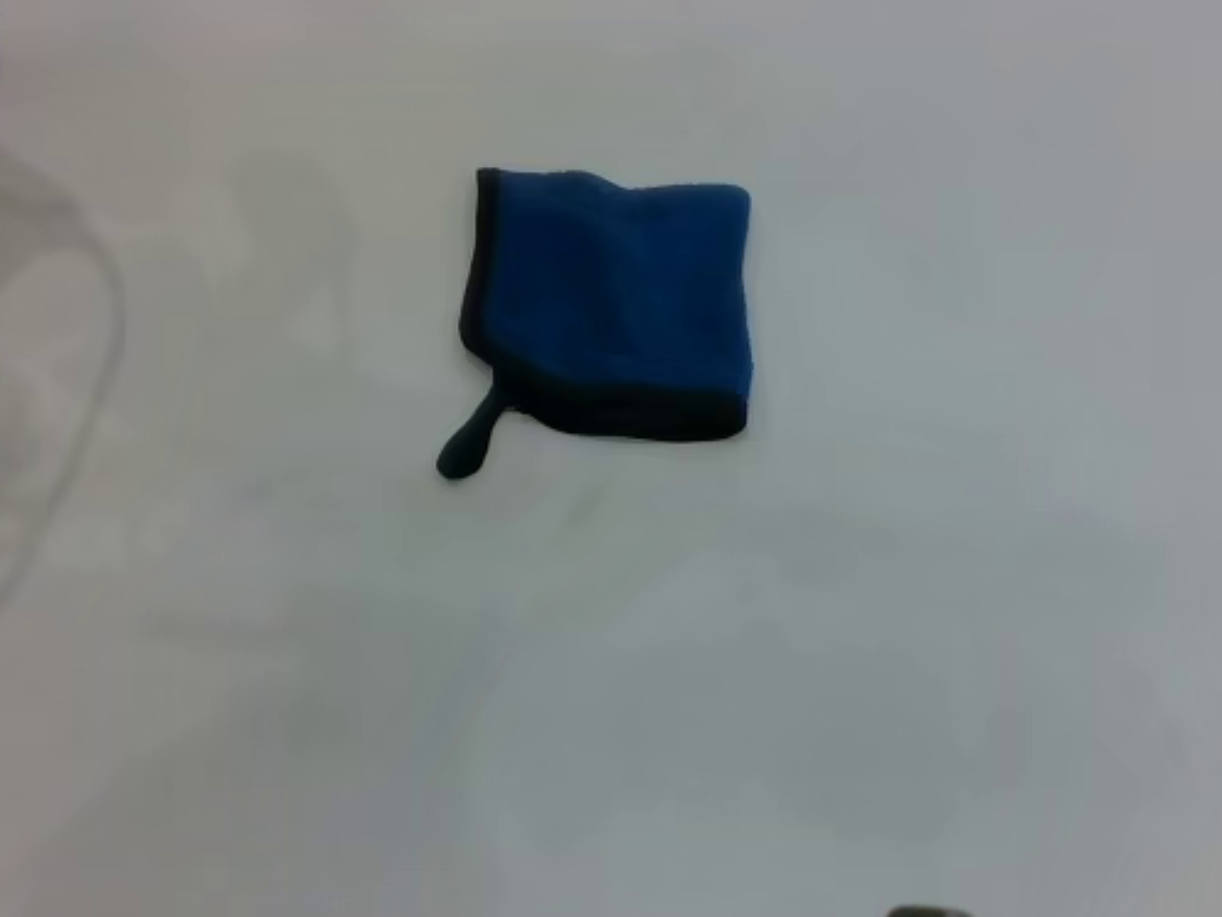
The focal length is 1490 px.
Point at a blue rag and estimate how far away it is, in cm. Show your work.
Position in the image: (604, 319)
Edges: (461, 323), (746, 337)
Apparent size = √((746 − 461)² + (337 − 323)²) = 285 px
True size ≈ 11.1 cm
Depth = focal length × true size / apparent size = 1490 × 11.1 / 285 = 58.0 cm
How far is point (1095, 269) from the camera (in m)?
0.602
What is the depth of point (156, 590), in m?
0.535
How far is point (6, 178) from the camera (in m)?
0.627
